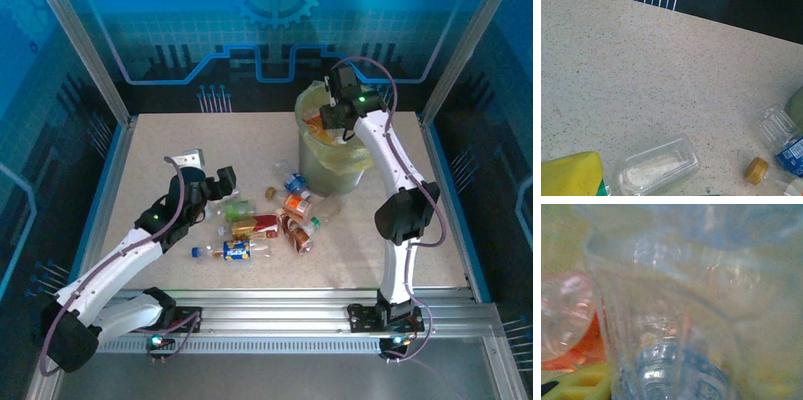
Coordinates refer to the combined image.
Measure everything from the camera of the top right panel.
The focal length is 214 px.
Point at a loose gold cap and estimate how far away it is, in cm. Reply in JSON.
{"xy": [756, 170], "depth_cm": 31.3}
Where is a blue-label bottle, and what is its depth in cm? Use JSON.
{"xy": [795, 151], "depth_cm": 33.6}
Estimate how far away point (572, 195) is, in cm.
7.5
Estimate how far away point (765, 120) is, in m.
0.362
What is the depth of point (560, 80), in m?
0.347
